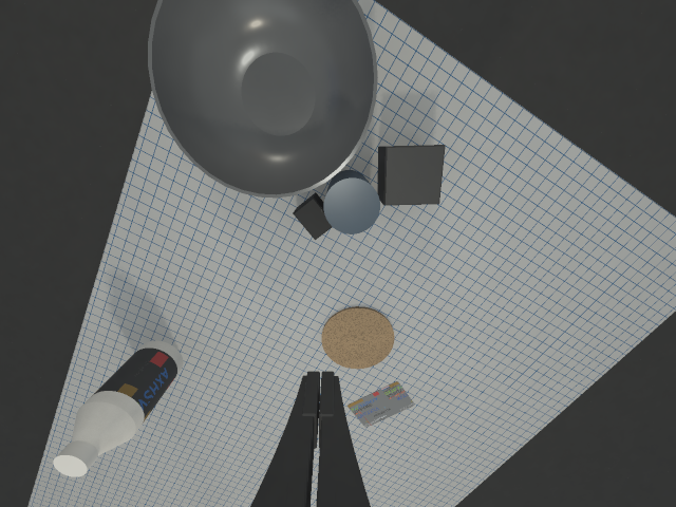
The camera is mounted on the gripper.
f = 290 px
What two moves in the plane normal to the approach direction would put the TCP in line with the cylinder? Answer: 1.9 cm right; 5.0 cm up
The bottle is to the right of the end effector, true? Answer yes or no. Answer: no
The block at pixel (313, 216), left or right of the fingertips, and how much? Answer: 1.7 cm left
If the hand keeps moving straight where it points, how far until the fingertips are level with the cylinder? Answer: about 14.3 cm
